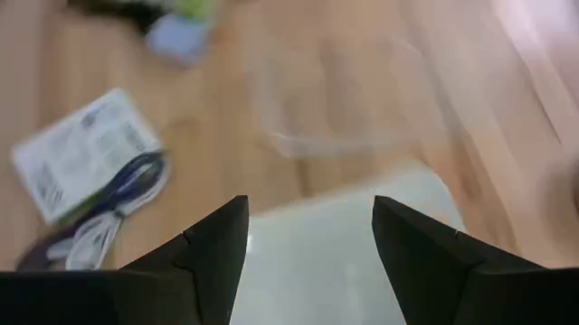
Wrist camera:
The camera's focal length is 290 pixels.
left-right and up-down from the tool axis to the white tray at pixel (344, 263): right: 4 cm and down: 12 cm
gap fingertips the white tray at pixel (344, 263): 17 cm
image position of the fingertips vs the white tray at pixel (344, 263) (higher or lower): higher
